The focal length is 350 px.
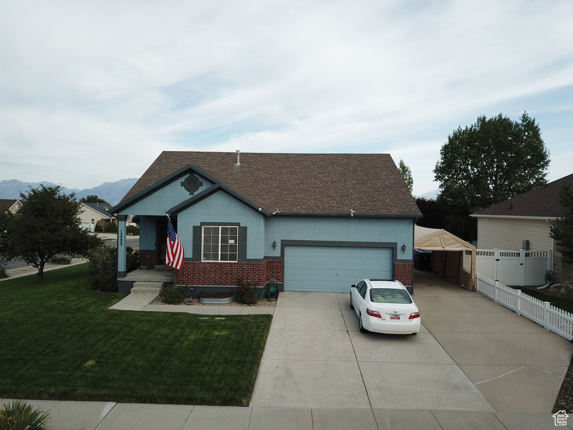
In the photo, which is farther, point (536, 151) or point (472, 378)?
point (536, 151)

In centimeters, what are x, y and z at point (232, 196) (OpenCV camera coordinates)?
(-219, -76, 1411)

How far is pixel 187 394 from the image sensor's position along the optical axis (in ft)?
22.5

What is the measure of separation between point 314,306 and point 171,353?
607 cm

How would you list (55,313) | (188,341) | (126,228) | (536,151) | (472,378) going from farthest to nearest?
(536,151), (126,228), (55,313), (188,341), (472,378)

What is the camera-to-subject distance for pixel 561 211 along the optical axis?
17250mm

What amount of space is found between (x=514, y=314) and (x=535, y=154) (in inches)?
1049

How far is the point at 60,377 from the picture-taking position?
7.47 metres

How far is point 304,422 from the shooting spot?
609 centimetres

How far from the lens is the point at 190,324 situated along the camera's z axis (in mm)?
10867

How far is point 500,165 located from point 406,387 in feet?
107

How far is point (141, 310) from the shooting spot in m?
12.3

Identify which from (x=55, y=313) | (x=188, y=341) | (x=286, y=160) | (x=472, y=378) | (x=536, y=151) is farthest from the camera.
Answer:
(x=536, y=151)

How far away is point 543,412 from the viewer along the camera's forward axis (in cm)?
647

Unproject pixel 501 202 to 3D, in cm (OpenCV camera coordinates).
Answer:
(1533, -87, 2488)

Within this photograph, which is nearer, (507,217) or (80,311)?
(80,311)

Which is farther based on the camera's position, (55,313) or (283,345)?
(55,313)

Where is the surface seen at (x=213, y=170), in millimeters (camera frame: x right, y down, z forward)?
(-3883, -2383, 18516)

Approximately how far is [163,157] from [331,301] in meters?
12.4

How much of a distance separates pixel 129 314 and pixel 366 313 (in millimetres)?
7783

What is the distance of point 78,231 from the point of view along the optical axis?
1664 cm

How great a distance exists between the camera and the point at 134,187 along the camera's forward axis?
667 inches

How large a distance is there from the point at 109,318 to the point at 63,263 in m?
18.8
